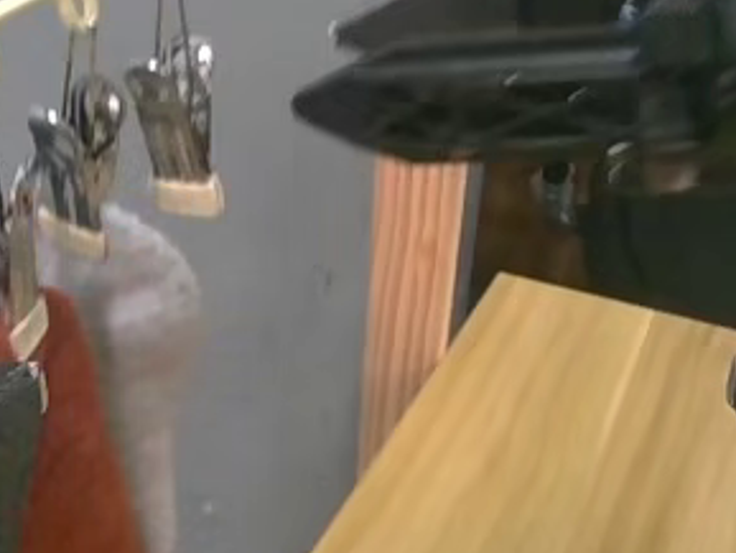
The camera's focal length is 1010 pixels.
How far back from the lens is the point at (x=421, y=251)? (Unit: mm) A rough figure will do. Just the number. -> 521
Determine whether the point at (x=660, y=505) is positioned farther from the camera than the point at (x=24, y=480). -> Yes
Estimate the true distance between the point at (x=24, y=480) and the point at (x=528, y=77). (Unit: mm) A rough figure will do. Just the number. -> 136
